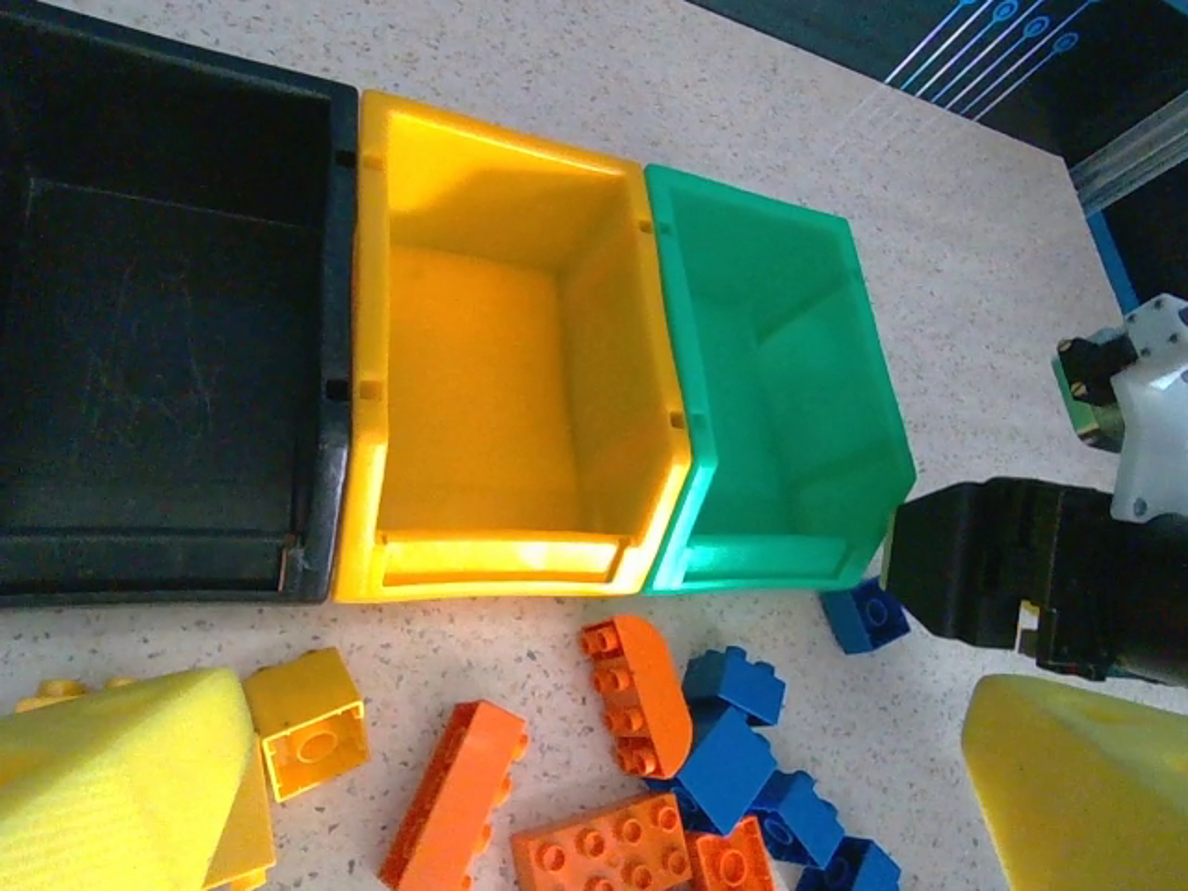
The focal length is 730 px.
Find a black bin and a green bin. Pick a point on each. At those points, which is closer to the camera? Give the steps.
Black bin: pixel (179, 177), depth ~ 28.3 cm
Green bin: pixel (802, 474), depth ~ 37.6 cm
Depths: 28.3 < 37.6
Closer: black bin
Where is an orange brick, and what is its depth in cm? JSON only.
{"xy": [442, 834], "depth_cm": 23.3}
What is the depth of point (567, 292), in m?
0.35
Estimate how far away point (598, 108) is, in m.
0.43
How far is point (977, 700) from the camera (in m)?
0.09
